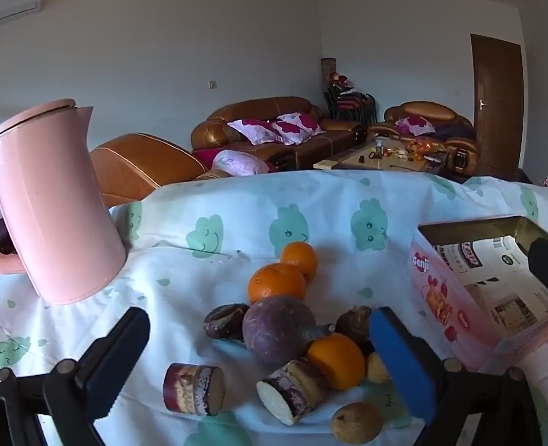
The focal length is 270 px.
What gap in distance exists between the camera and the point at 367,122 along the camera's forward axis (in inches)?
147.00

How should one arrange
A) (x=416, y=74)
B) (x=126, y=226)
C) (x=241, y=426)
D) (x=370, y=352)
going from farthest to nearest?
(x=416, y=74)
(x=126, y=226)
(x=370, y=352)
(x=241, y=426)

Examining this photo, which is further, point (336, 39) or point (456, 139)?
point (336, 39)

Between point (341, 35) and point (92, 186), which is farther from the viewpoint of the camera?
point (341, 35)

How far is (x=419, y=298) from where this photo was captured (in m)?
0.21

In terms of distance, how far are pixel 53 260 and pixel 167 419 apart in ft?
0.69

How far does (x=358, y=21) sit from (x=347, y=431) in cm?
495.1

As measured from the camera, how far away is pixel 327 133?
307.6cm

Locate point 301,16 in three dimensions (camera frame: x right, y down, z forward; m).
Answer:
(0.493, -3.346, 3.327)

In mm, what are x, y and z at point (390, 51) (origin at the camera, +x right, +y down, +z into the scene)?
(1899, -2754, 3301)

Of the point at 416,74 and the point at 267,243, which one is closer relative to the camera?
the point at 267,243

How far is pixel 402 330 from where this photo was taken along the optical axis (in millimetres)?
82

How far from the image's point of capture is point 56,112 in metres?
0.18

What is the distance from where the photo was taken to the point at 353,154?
6.161ft

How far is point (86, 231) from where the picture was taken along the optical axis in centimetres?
23.8

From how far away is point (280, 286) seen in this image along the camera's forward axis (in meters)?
0.20

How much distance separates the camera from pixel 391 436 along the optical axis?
107 millimetres

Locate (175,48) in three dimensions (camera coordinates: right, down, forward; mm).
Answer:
(-935, -1738, 2077)

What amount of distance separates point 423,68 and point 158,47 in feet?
12.10

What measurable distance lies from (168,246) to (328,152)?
104.38 inches

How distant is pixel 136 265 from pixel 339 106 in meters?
4.09

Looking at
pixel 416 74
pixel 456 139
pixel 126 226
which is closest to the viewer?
pixel 126 226

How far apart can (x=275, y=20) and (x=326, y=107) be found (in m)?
1.68
